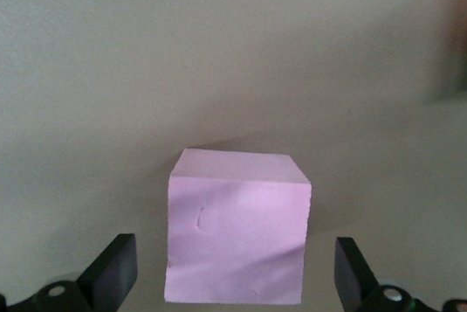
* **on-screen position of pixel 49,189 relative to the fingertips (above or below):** above
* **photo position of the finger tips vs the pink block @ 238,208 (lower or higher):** lower
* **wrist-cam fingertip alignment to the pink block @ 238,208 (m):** right 0.002, up 0.029
